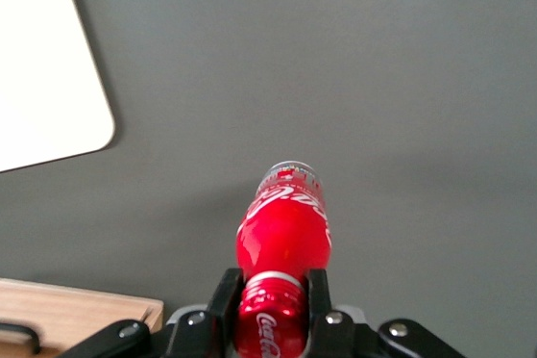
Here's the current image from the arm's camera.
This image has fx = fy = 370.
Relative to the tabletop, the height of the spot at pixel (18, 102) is 0.0 cm.
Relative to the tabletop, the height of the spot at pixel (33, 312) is 7.5 cm.
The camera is 47.2 cm above the tabletop.
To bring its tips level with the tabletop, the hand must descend 33.2 cm.
